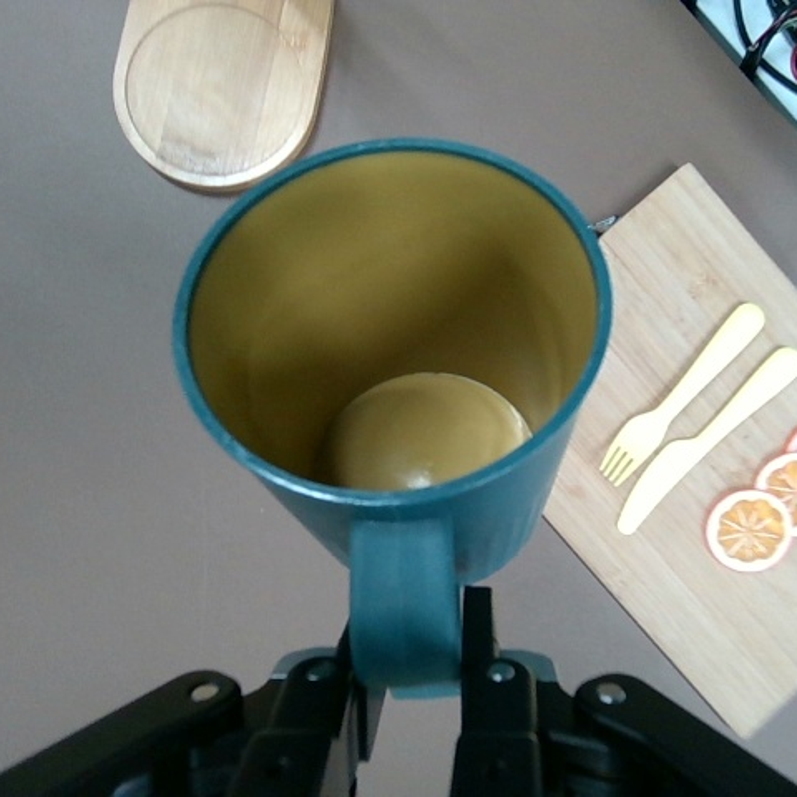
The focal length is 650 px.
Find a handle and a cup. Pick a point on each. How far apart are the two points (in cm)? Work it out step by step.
Handle: pixel (738, 331), depth ≈ 44.2 cm
Cup: pixel (377, 264), depth ≈ 15.9 cm
Gap across the image ≈ 21.0 cm
Depth gap = 44.2 - 15.9 = 28.3 cm
Straight-line distance = sqrt(gap across the image^2 + depth gap^2) = sqrt(21.0^2 + 28.3^2) = 35.2 cm
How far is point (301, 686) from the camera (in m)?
0.114
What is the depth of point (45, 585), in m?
0.433
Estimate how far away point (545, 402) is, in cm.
17.4
